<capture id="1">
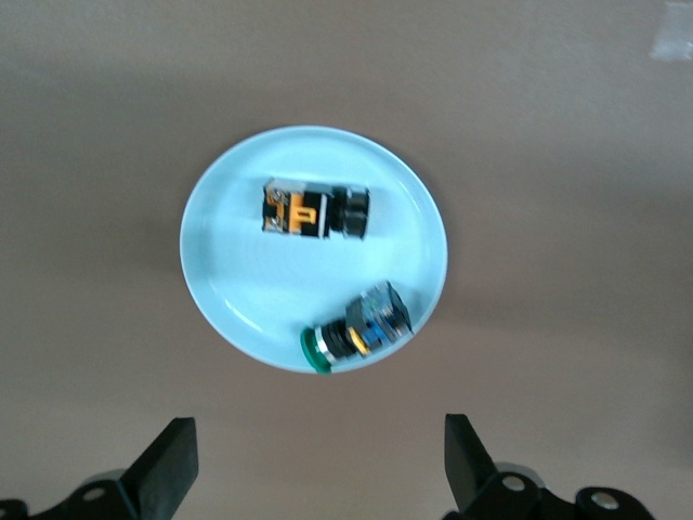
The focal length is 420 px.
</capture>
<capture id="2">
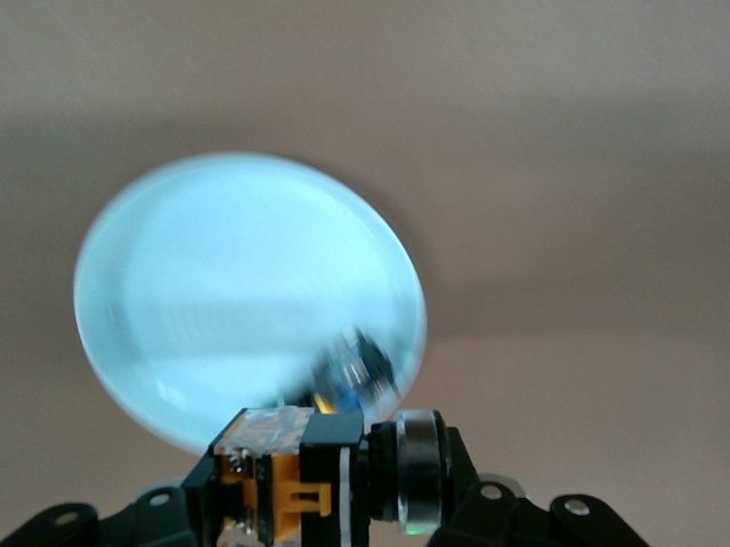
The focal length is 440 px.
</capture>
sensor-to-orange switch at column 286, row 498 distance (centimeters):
11.7
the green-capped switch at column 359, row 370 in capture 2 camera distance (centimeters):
24.4
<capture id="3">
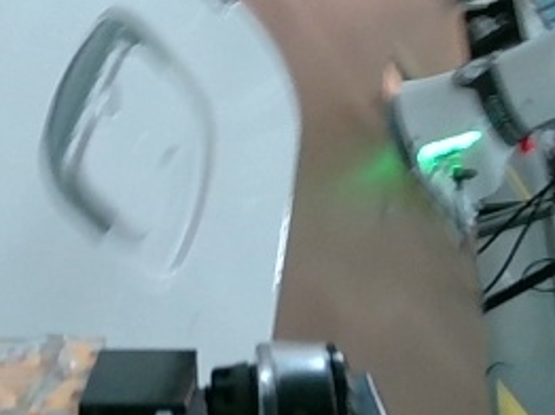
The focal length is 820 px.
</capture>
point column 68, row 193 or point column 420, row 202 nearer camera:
point column 68, row 193
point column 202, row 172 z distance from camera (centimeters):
40.2
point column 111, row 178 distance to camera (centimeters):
34.7
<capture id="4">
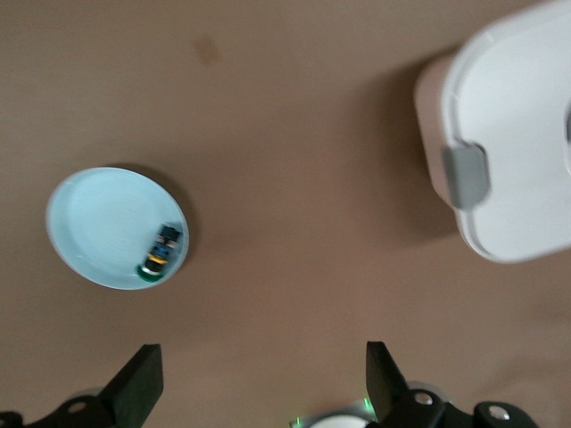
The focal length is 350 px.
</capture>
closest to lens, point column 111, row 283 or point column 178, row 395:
point column 111, row 283
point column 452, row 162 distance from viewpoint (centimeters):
32.3
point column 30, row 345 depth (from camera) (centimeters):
55.7
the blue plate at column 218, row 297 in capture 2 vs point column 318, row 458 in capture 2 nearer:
point column 318, row 458 in capture 2
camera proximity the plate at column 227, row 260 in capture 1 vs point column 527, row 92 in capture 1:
point column 527, row 92 in capture 1
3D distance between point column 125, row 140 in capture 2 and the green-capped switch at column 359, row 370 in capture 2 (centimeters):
16.7
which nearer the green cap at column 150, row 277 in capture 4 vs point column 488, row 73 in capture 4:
point column 488, row 73 in capture 4
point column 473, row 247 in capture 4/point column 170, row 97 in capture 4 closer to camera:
point column 473, row 247 in capture 4
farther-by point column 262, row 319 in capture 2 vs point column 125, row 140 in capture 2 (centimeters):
4.1
